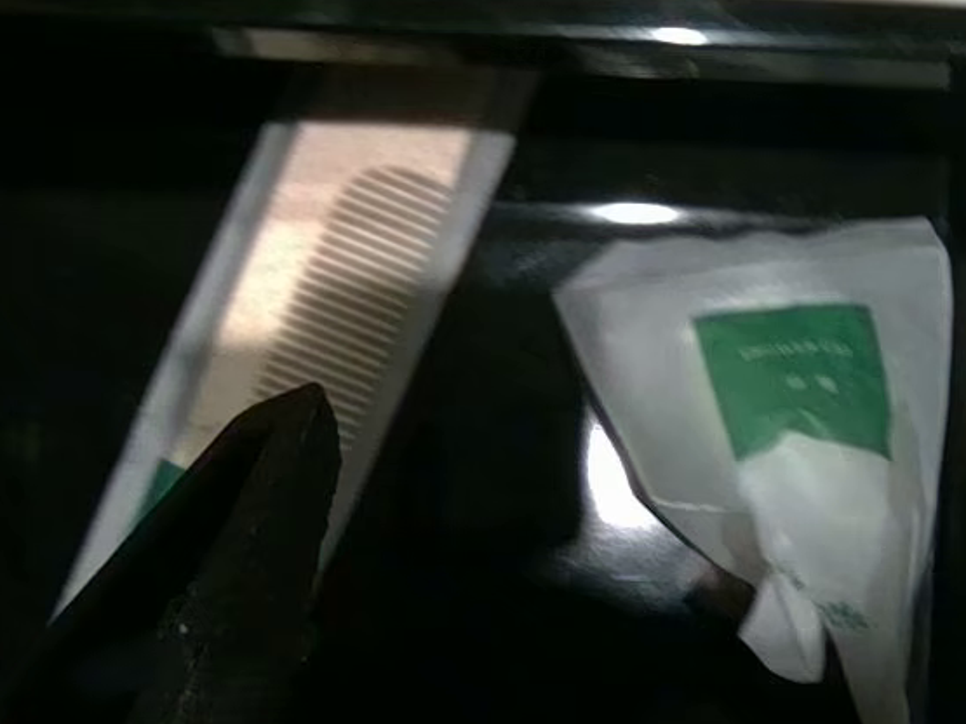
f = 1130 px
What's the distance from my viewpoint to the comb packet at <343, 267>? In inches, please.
7.6 inches
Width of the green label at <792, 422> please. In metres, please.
0.021 metres
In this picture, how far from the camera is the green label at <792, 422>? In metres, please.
0.180 metres
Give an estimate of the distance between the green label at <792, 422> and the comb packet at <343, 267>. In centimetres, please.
8.1 centimetres
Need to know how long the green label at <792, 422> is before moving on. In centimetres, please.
2.9 centimetres
